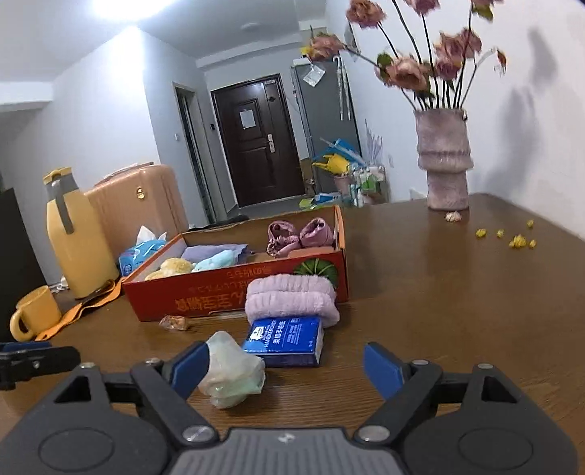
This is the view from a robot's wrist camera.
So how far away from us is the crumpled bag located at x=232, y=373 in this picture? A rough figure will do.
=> 8 in
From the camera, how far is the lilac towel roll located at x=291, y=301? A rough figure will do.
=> 12 in
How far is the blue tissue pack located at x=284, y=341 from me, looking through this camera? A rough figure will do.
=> 11 in
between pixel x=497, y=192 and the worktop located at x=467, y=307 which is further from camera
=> Pixel x=497, y=192
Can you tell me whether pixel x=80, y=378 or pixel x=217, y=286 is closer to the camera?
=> Pixel x=80, y=378
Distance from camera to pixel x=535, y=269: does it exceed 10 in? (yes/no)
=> Yes
